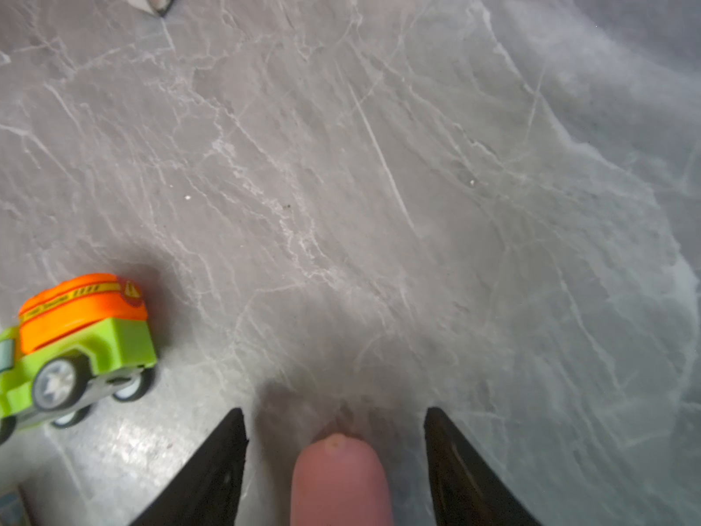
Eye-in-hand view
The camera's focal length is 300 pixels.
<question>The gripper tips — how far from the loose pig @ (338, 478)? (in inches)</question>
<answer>0.6 inches</answer>
